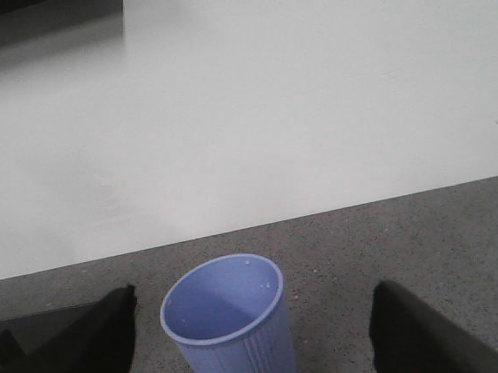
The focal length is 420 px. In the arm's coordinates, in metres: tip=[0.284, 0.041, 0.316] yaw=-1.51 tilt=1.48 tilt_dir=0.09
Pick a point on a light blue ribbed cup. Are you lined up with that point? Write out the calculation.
Light blue ribbed cup: at (235, 346)
Going straight down, the gripper lands: below the picture
Gap right in the picture ≈ -0.042 m
Gap up in the picture ≈ 0.095 m
Picture right, in the arm's axes = (cos(yaw), sin(yaw)) = (cos(-1.51), sin(-1.51)) = (0.061, -0.998)
Picture up, in the arm's axes = (-sin(yaw), cos(yaw)) = (0.998, 0.061)
Move = gap right × picture right + gap up × picture up = -0.042 × (0.061, -0.998) + 0.095 × (0.998, 0.061) = (0.092, 0.048) m
New position = tip + move = (0.284, 0.041) + (0.092, 0.048) = (0.376, 0.089) m
Distance to move = √(0.092² + 0.048²) = 0.104 m
Lined up (within 0.02 m)? 0.104 ≥ 0.02, so no
